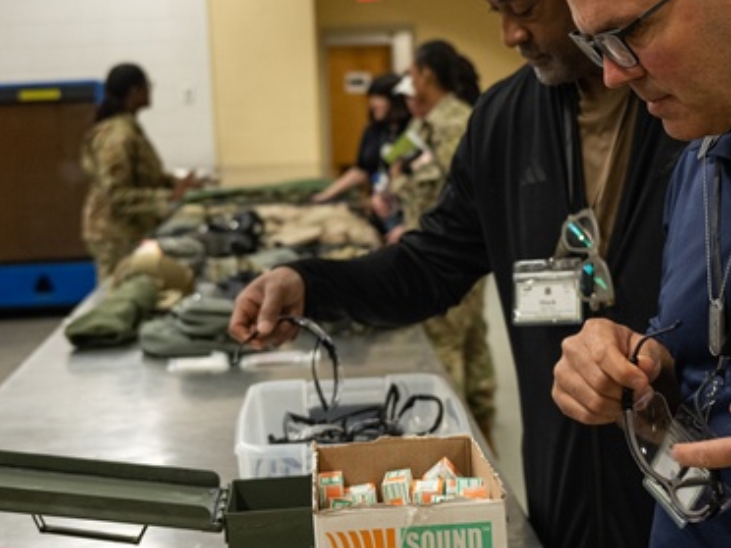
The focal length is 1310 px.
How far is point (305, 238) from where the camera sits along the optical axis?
6.19 m

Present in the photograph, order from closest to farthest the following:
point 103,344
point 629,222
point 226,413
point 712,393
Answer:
point 712,393, point 629,222, point 226,413, point 103,344

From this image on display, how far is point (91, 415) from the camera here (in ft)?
11.0

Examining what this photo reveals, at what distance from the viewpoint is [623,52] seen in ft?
4.69

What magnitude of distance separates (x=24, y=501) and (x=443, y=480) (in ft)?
1.74

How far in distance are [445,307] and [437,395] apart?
0.77ft

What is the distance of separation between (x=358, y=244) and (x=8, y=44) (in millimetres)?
7272

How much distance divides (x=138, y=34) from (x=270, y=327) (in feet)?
34.2

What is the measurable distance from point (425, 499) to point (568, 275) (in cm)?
73

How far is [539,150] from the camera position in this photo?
236cm

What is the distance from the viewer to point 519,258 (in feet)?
7.96

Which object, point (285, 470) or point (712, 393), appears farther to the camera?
point (285, 470)

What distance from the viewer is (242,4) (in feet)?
40.5

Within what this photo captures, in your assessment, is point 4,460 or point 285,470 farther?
point 285,470

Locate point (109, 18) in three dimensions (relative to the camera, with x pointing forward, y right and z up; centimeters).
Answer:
(1230, -244, 243)

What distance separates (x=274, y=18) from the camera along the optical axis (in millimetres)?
12366

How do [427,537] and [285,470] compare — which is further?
[285,470]

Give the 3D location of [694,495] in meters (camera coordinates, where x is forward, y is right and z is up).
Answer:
(1.45, 0.36, -0.24)

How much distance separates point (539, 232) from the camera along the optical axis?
237 cm

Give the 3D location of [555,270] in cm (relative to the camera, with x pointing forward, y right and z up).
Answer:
(223, 32, 1)

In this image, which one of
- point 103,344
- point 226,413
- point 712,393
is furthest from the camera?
point 103,344

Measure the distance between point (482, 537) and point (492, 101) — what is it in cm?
117

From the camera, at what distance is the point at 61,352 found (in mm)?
4252
